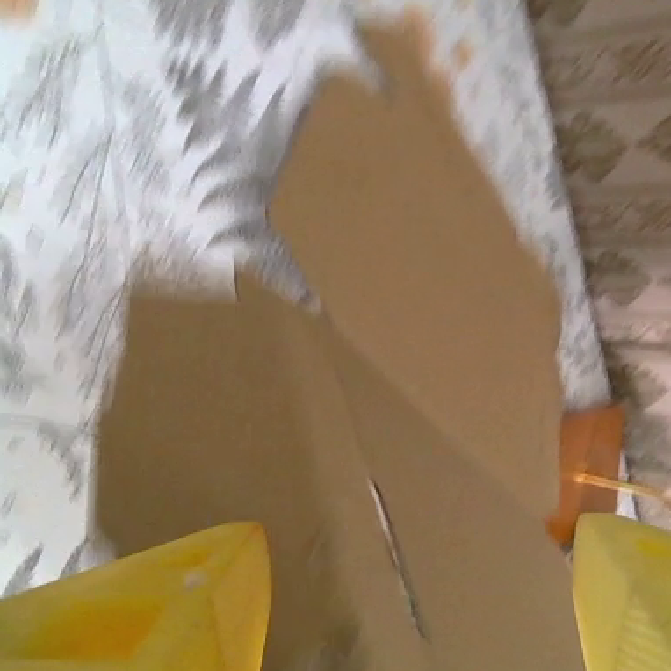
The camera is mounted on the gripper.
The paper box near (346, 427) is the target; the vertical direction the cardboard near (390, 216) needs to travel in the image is down.
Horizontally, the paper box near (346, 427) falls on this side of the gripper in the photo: left
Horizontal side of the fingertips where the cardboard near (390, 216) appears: left
